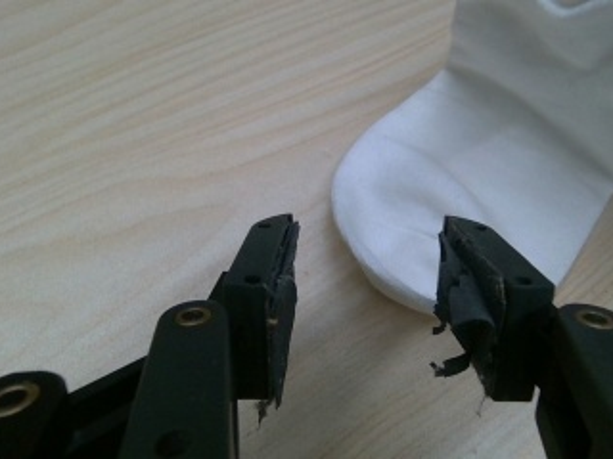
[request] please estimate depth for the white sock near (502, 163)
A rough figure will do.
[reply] Around 6 in
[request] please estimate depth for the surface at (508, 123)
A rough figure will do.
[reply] Around 6 in
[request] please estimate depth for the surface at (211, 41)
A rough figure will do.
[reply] Around 7 in
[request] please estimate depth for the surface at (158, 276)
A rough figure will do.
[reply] Around 5 in
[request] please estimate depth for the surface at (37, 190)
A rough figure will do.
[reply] Around 5 in
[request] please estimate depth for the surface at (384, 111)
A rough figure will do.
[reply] Around 6 in
